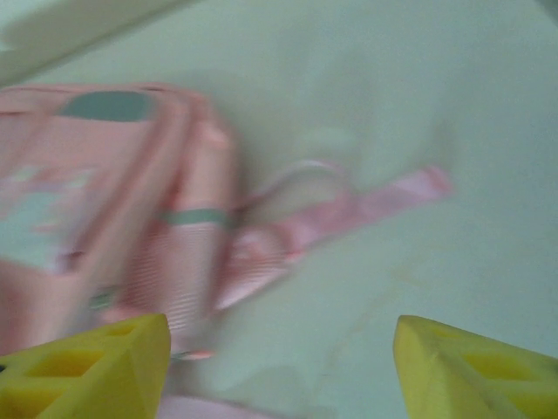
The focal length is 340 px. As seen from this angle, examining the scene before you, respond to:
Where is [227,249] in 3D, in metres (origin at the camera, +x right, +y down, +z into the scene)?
(-0.037, 0.030, 0.258)

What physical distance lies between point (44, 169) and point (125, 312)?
5.48 inches

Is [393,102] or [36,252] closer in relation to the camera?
[36,252]

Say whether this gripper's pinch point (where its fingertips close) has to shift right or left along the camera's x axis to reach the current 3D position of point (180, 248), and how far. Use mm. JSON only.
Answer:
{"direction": "left", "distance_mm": 68}

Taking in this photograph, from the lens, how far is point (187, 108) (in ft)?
0.912

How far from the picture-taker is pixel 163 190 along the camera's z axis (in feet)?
0.834

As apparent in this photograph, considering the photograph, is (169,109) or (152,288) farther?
(169,109)

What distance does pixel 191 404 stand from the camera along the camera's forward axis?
253 millimetres

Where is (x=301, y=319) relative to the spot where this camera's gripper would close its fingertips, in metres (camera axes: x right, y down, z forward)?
(0.016, 0.048, 0.161)

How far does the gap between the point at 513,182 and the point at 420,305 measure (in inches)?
4.58

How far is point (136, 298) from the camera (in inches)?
8.78

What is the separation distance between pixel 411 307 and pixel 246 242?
0.421ft

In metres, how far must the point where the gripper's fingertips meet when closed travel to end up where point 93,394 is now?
0.048

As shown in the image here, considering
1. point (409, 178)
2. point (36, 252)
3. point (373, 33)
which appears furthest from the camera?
point (373, 33)

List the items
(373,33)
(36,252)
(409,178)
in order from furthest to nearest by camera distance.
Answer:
(373,33)
(409,178)
(36,252)

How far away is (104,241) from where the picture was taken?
227 mm

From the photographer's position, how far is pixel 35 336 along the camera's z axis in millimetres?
202

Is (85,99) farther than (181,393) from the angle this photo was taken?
Yes

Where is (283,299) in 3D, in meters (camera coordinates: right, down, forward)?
(0.005, 0.069, 0.263)

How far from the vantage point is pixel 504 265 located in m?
0.235

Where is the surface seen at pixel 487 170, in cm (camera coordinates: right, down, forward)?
(16.1, -3.0, 26.1)

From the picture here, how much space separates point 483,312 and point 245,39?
33.8cm

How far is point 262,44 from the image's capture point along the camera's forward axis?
36.1cm

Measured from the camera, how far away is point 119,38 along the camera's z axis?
0.424m

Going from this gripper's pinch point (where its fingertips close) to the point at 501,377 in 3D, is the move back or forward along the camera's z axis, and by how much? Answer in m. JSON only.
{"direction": "back", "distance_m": 0.023}

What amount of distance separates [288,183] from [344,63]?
0.134m

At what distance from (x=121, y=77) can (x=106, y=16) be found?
10.1 centimetres
